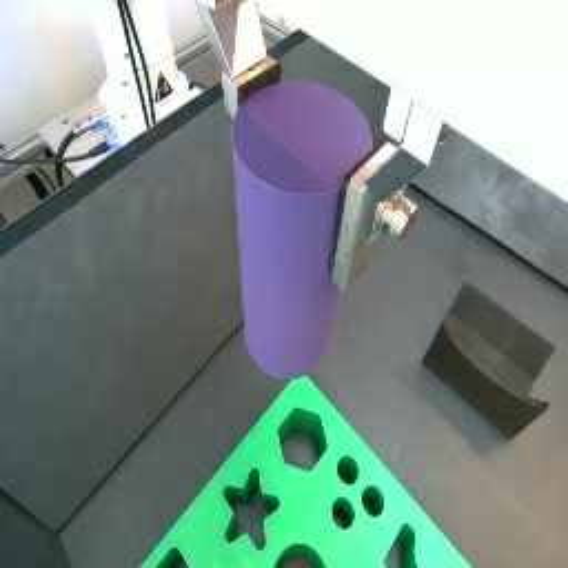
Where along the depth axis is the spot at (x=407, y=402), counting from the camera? 44.0 cm
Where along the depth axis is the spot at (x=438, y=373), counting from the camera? 45.3 cm
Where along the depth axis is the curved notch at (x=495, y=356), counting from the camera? 46.1 cm
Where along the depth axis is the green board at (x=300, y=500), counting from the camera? 34.2 cm
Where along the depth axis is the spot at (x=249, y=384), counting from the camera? 45.3 cm
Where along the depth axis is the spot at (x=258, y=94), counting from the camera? 14.1 cm
